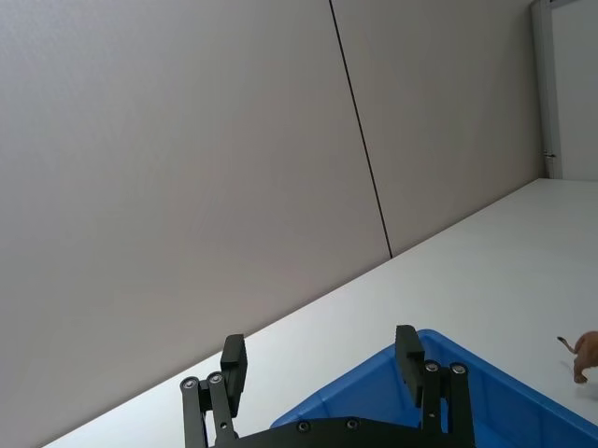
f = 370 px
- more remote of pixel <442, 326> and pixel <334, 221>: Pixel <334, 221>.
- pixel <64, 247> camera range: 428 mm.
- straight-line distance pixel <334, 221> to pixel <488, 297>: 245 mm.
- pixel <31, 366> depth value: 428 mm.
